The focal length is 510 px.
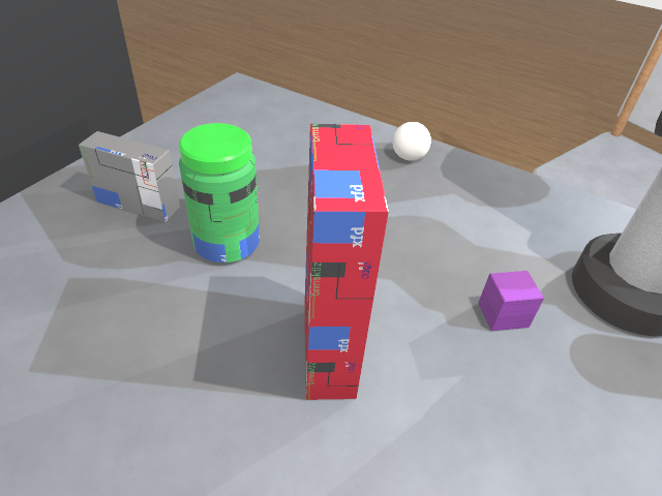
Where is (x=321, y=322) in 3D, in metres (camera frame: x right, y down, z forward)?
(-0.006, 0.046, 0.318)

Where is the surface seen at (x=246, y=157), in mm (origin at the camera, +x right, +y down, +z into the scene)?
(-68, -73, 416)

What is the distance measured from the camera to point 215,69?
276.2 cm

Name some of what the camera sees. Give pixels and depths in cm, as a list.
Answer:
- ball (412, 141): 58.8 cm
- jar (220, 191): 41.6 cm
- box (340, 255): 27.9 cm

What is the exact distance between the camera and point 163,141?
0.622 metres

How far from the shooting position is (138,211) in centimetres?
51.8

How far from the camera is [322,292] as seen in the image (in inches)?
11.76

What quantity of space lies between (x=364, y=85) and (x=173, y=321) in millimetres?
2499

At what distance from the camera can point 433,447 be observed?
0.360 meters

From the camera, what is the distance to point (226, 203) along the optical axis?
0.425 metres

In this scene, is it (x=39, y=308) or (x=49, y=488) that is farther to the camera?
(x=39, y=308)

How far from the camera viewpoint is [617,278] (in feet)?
1.453

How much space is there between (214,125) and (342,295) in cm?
21.5

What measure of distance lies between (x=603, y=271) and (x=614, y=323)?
0.046 metres

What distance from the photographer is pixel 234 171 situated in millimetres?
413

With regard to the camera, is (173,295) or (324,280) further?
(173,295)

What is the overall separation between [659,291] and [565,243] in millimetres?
109

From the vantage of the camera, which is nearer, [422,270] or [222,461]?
[222,461]
